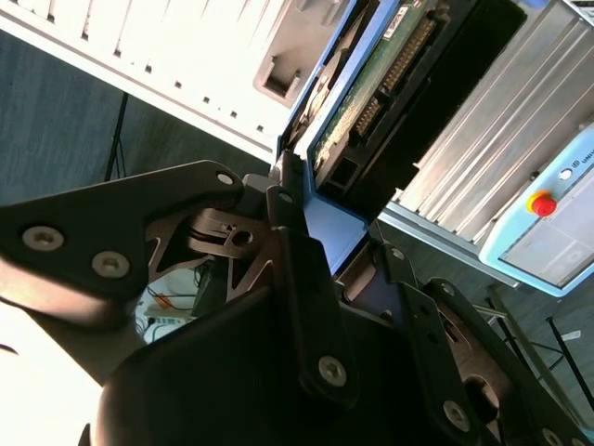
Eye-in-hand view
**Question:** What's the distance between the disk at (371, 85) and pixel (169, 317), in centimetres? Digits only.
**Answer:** 162.0

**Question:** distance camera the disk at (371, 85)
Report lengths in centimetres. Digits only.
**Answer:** 12.2

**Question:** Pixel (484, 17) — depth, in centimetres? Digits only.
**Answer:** 10.0

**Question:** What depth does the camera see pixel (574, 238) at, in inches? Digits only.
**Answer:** 22.8

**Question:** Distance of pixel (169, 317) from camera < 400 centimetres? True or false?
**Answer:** True.

